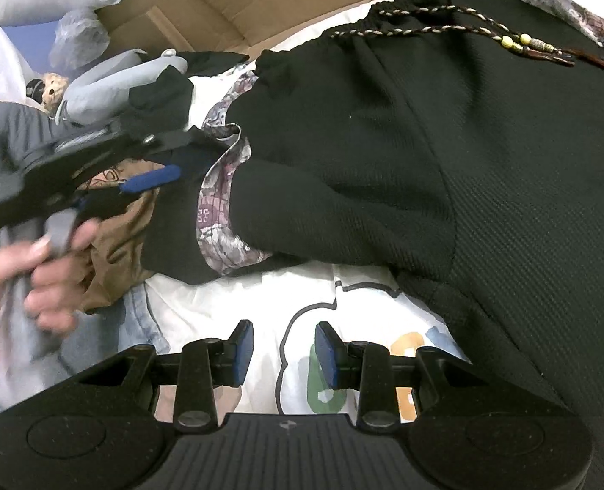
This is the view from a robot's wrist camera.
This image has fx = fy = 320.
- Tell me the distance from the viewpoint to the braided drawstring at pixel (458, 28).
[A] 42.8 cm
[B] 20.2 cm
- B
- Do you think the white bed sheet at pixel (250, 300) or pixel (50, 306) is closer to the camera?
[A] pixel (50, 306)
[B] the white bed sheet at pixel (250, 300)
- A
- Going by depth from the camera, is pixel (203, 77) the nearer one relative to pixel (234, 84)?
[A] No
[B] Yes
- A
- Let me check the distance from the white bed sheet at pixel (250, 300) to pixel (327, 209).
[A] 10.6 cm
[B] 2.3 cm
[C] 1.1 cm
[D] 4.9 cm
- A
